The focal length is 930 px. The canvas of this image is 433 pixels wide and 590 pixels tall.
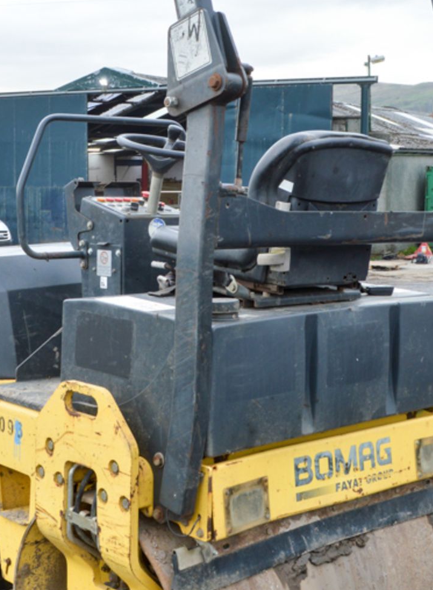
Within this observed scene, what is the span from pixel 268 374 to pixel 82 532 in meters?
0.67

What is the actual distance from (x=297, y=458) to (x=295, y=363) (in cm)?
26

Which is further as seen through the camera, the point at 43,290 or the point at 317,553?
the point at 43,290

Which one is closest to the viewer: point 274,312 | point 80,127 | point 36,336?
point 274,312

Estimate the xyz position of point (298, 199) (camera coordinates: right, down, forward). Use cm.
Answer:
(22, -26, 252)

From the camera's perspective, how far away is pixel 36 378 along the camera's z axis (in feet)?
10.7

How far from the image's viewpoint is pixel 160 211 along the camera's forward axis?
11.5ft

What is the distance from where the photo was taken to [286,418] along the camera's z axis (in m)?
2.45

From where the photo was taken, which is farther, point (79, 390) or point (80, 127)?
point (80, 127)

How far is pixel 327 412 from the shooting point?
2.56 metres

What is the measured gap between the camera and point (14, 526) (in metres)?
2.95

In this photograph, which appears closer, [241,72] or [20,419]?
[241,72]

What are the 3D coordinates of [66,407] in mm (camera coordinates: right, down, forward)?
(-405, 304, 2495)

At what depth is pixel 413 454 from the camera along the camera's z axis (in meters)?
2.85

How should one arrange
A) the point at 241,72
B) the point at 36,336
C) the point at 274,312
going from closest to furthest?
the point at 241,72, the point at 274,312, the point at 36,336

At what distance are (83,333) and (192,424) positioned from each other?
21.8 inches

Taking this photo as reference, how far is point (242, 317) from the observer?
2.45 metres

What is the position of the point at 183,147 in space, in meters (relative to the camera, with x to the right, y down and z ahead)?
(-0.14, -0.63, 3.95)

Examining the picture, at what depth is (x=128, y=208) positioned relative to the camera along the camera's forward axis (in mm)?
3556

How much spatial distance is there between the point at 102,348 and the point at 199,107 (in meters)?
0.75

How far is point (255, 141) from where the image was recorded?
21234 mm

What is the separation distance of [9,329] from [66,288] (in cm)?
32

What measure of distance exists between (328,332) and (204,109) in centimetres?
72
